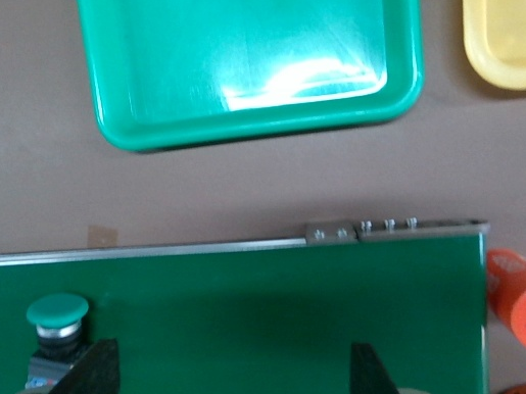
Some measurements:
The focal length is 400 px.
If the robot's leftward approach in the camera view was meant to end in line with the green button @ 58,310, which error did it make, overshot or stopped short?
[A] overshot
[B] stopped short
Answer: B
Is the green button @ 58,310 lost if only the right half of the frame is kept?
[A] yes
[B] no
Answer: A
